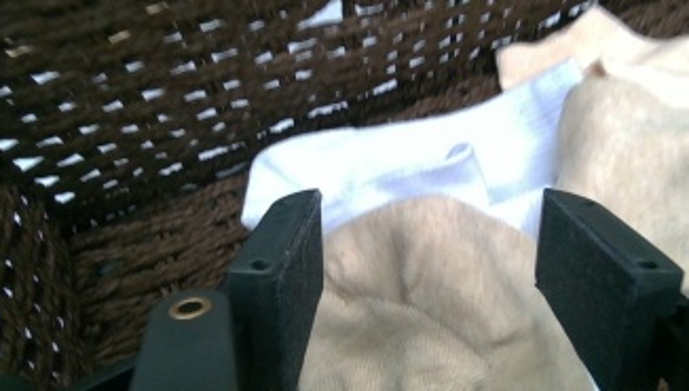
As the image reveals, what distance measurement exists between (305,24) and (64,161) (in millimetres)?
102

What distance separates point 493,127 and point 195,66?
0.119 m

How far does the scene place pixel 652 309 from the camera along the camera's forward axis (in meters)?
0.063

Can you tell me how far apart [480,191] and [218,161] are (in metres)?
0.117

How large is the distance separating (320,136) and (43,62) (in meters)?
0.096

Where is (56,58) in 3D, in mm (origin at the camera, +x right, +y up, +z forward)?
(-88, 42, 147)

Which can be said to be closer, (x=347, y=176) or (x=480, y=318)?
(x=480, y=318)

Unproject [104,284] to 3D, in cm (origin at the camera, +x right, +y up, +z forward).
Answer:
(-9.2, -3.4, 18.4)

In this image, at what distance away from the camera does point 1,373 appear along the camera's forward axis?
0.404 ft

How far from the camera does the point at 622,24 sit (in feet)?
0.717

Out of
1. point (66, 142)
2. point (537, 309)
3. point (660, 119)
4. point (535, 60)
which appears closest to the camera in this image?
point (537, 309)

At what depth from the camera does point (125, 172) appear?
0.626 feet

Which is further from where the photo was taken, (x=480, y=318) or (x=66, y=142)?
(x=66, y=142)

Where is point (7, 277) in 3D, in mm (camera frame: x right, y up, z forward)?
(-99, -24, 142)

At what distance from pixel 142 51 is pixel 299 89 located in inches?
2.32

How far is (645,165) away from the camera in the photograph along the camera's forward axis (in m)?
0.132

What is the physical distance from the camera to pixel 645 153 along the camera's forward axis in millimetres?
133

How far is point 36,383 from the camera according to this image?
0.133 m

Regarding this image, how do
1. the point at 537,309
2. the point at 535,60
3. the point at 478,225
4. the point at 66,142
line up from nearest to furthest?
the point at 537,309 → the point at 478,225 → the point at 66,142 → the point at 535,60

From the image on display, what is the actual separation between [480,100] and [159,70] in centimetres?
13.6

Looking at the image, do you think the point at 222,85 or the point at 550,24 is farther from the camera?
the point at 550,24

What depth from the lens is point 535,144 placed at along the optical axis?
0.178m

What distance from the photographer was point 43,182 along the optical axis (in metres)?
0.180
